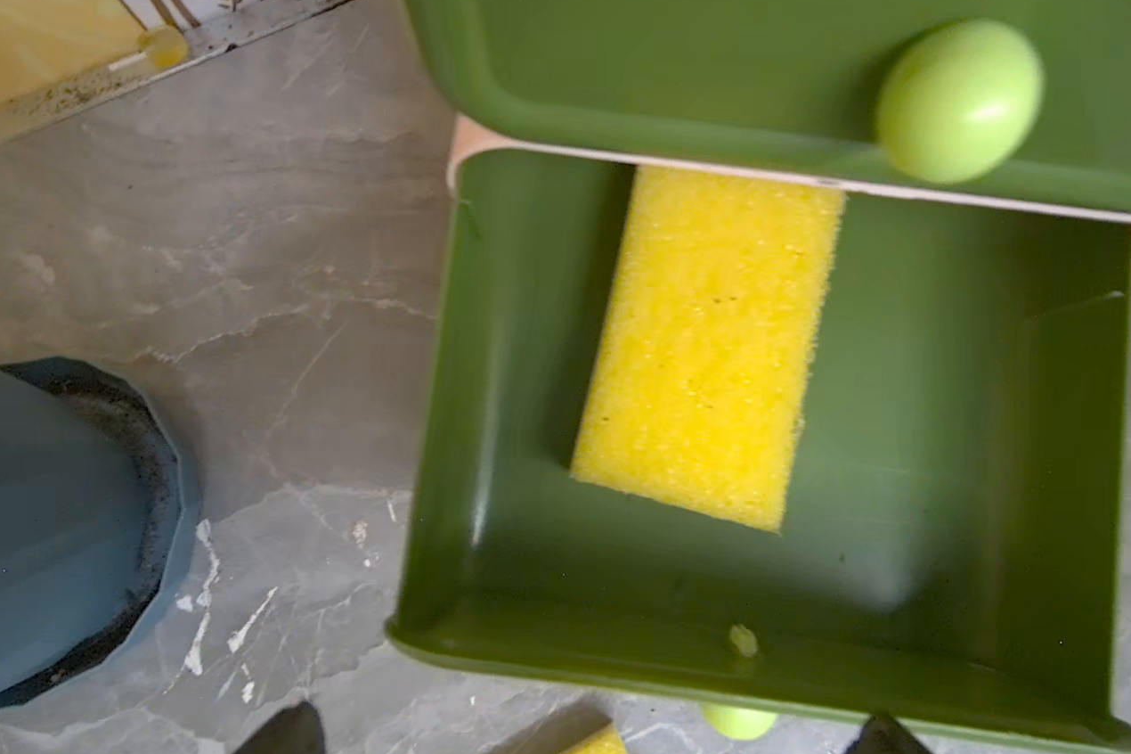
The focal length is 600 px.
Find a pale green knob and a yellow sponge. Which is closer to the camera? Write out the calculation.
Pale green knob: at (963, 90), depth: about 9.7 cm
Yellow sponge: at (689, 424), depth: about 19.1 cm
Depths: 9.7 < 19.1
Closer to the camera: pale green knob
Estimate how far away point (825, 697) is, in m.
0.161
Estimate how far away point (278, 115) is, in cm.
31.4
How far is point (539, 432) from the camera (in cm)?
20.9
